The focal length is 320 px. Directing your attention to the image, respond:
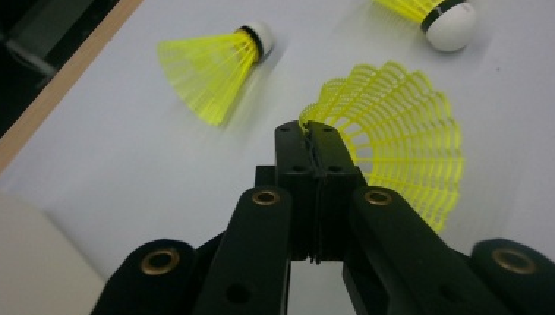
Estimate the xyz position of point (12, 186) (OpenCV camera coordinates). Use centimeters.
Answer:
(-24.7, 2.7, 29.5)

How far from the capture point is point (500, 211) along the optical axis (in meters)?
0.143

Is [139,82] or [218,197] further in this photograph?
[139,82]

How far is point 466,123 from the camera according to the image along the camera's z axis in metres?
0.167

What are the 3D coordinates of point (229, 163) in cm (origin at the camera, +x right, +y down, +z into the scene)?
(-3.2, 0.4, 21.4)

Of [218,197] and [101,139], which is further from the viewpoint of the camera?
[101,139]

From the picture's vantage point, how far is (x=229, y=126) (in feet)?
0.750

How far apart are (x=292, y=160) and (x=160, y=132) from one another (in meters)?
0.187

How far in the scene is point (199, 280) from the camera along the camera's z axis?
62 millimetres

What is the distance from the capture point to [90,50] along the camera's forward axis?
39.8cm

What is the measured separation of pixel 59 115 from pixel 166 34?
136mm

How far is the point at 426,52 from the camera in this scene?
19.7 cm

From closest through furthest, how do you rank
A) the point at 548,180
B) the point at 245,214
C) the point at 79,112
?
the point at 245,214, the point at 548,180, the point at 79,112

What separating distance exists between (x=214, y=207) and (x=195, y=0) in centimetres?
23.0

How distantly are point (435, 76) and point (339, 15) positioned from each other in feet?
0.304

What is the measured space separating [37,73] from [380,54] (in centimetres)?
165.8

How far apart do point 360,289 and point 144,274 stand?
0.164ft

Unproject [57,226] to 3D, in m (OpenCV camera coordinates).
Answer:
(-0.172, 0.054, 0.248)

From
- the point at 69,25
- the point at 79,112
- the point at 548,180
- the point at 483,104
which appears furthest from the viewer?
the point at 69,25

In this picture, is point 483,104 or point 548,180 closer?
point 548,180

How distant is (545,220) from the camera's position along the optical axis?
135mm

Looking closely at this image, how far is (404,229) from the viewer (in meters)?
0.067

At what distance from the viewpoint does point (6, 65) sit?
1288 mm
